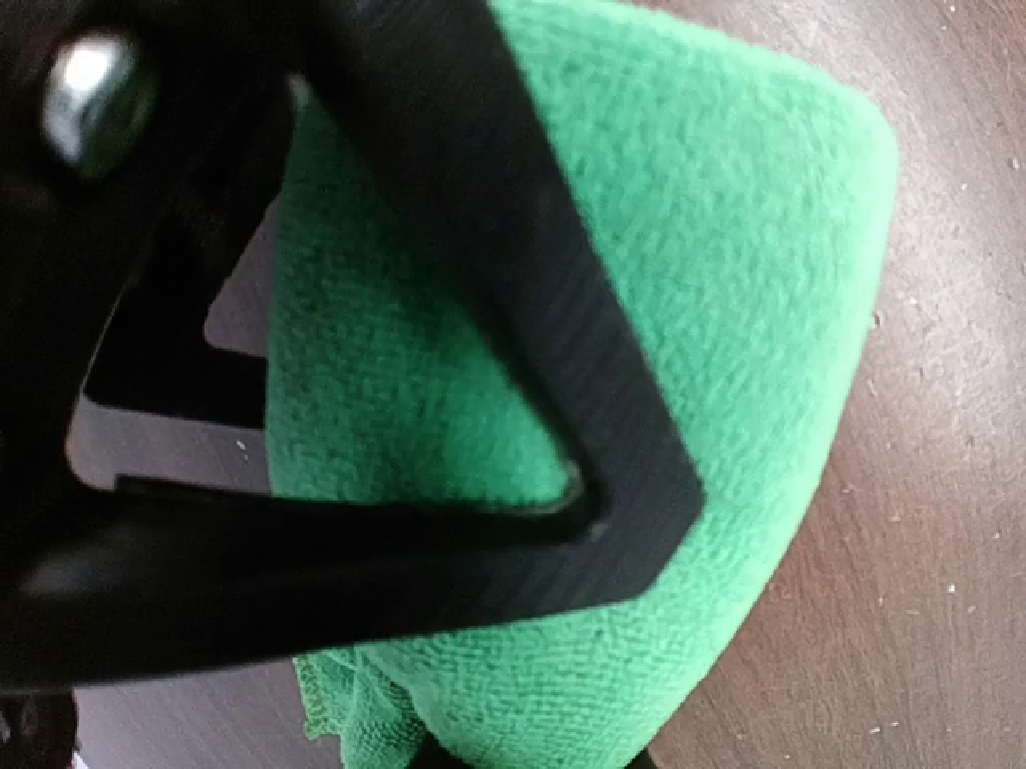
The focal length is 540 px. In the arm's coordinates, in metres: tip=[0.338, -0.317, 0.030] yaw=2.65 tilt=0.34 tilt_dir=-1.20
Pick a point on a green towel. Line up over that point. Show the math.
Green towel: at (731, 175)
Going straight down, the gripper lands at: (560, 613)
Gap right in the image ≈ 0.027 m
Gap up in the image ≈ 0.084 m
Image right, in the arm's axes = (cos(yaw), sin(yaw)) = (cos(2.65), sin(2.65)) = (-0.882, 0.472)
Image up, in the arm's axes = (-sin(yaw), cos(yaw)) = (-0.472, -0.882)
Move = gap right * image right + gap up * image up = 0.027 * (-0.882, 0.472) + 0.084 * (-0.472, -0.882) = (-0.063, -0.061) m
New position = tip + move = (0.338, -0.317) + (-0.063, -0.061) = (0.275, -0.378) m
Distance to move = sqrt((-0.063)^2 + (-0.061)^2) = 0.088 m
Already lined up (within 0.02 m)? 0.088 >= 0.02, so no
